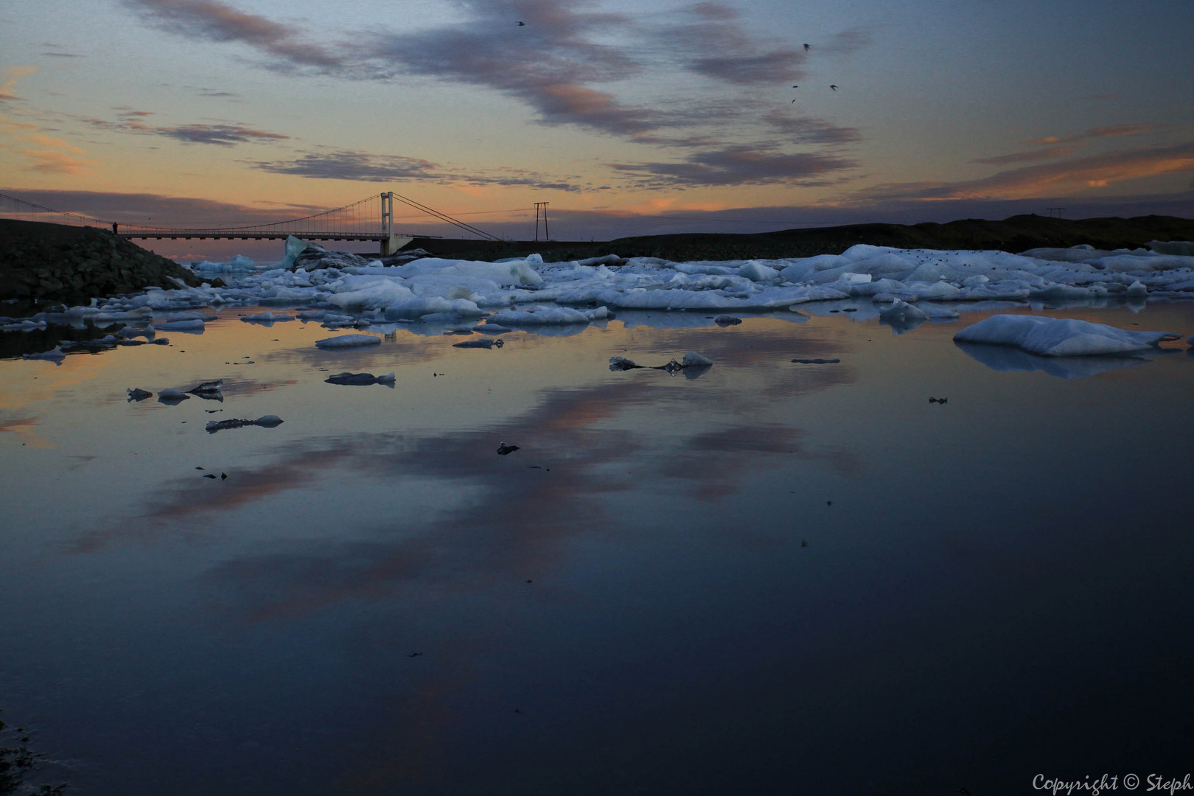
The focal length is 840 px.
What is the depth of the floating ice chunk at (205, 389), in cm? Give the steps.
Edge pixels: (188, 392), (221, 392)
True size ≈ 24.5 cm
Apparent size = 221 − 188 = 33 px
Distance = focal length × true size / apparent size = 840 × 24.5 / 33 = 623.6 cm
